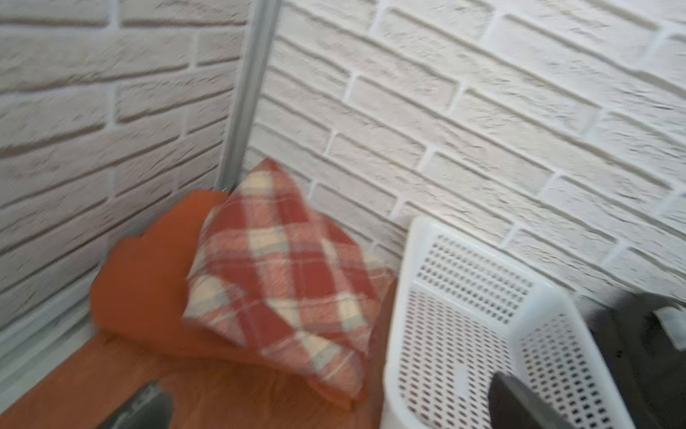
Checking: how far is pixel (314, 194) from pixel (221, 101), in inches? 8.4 inches.
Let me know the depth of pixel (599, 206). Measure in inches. 19.4 inches.
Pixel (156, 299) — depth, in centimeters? 36.5 centimeters.
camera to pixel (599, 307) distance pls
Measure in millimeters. 554 millimeters.
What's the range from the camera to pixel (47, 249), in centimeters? 33.4 centimeters.
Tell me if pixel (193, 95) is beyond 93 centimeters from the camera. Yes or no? No.
